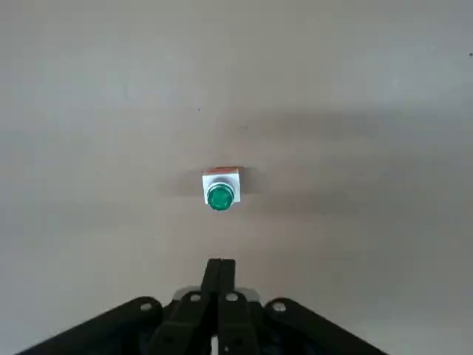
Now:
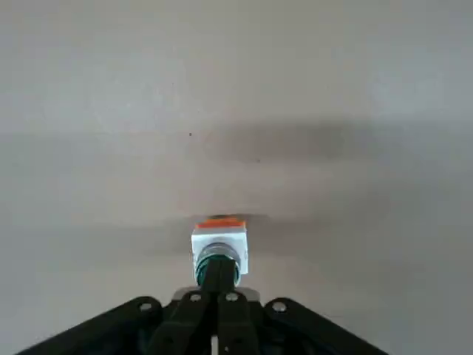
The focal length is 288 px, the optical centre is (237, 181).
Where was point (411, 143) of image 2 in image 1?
[355, 114]
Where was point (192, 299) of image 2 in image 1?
on the gripper
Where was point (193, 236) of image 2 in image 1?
[203, 175]
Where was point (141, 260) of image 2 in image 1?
[165, 201]
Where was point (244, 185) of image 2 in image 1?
[237, 146]
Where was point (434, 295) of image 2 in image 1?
[374, 224]
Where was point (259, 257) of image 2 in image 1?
[249, 198]
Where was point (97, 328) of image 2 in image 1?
on the gripper
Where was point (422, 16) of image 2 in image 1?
[360, 24]
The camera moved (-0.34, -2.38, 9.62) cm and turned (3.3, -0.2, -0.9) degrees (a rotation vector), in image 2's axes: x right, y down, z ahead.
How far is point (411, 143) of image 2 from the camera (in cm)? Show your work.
Match in image 1: (355, 114)
Lens distortion: small
Without the rotation = (355, 114) rotated by (-3.3, 0.2, 0.9) degrees = (356, 133)
Parallax in x = 356 − 411 = -55 px
Pixels from centre = 356 − 237 = 119 px
Depth = (focal length × move right − pixels from centre × move ahead) ÷ parallax = (288 × (-0.34) − 119 × 9.62) ÷ (-55) = (-97.92 − 1144.78) ÷ (-55) = -1242.7 ÷ (-55) = 22.6 cm
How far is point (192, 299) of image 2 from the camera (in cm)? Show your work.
Match in image 1: it moves with the camera, so can't triangulate
Depth by eye ≈ 10.8 cm
